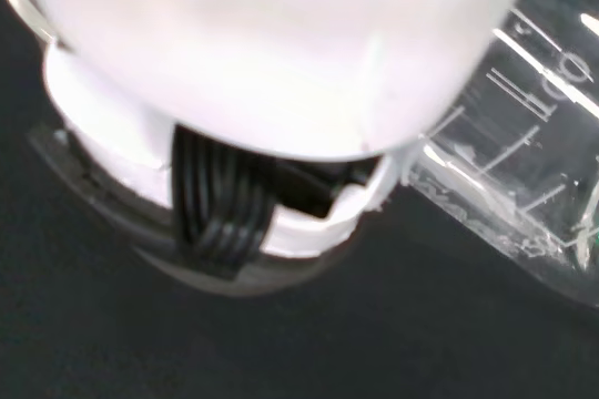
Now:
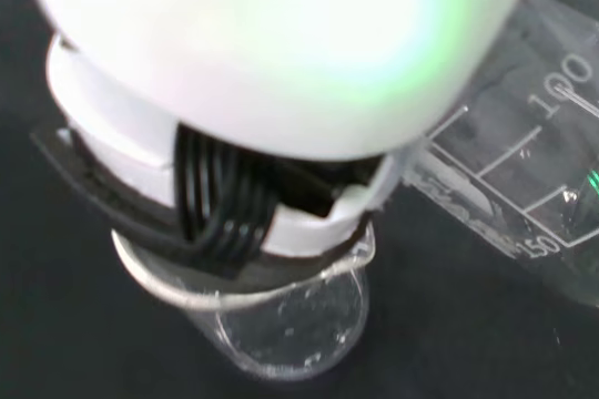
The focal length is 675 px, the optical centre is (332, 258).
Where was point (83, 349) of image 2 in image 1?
out of view
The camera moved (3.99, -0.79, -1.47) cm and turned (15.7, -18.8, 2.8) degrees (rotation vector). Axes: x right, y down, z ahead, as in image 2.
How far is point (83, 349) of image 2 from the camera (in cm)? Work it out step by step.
Same point in image 1: out of view, so can't triangulate
Estimated depth ≈ 27.5 cm
